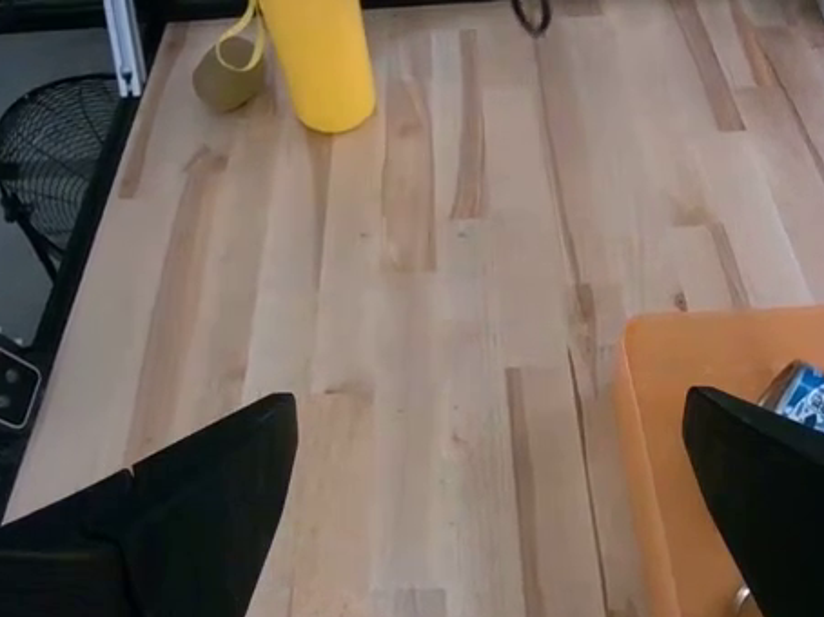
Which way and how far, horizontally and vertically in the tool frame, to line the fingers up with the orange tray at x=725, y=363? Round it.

right by 17 centimetres and down by 10 centimetres

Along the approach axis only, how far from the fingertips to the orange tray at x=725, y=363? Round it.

25 centimetres

